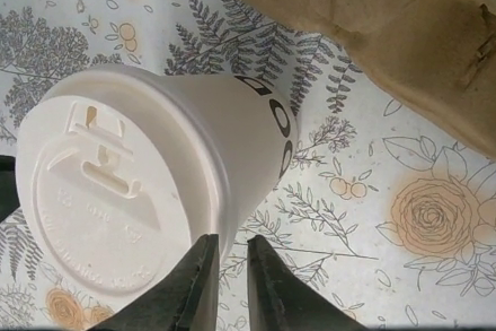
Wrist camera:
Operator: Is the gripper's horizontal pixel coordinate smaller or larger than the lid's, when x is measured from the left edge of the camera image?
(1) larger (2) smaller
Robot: (1) larger
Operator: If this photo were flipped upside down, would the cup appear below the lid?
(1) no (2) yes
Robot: (2) yes
